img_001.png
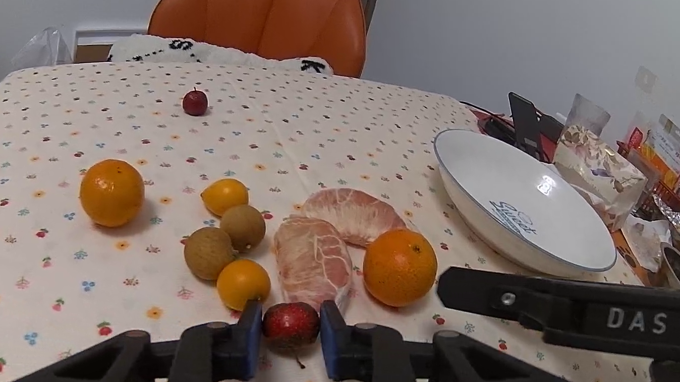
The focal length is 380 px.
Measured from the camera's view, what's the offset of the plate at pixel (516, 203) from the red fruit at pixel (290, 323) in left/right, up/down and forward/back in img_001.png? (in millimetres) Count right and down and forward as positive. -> [225, -58, 184]
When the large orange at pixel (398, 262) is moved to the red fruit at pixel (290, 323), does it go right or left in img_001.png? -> left
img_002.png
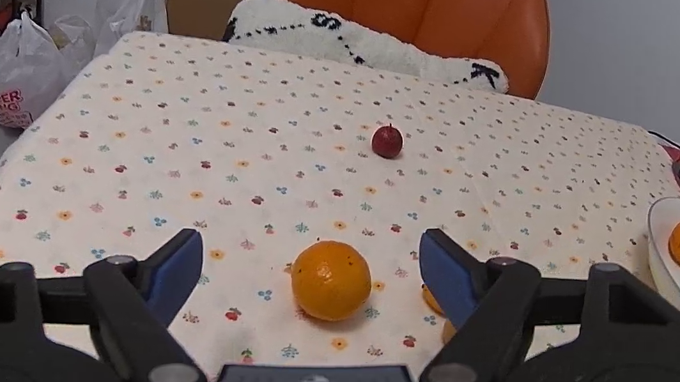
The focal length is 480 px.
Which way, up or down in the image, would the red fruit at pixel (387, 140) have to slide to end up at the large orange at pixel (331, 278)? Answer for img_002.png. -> down
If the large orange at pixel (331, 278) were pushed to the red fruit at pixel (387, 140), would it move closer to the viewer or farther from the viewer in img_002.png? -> farther
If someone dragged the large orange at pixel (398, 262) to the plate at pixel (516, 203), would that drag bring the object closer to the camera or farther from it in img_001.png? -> farther
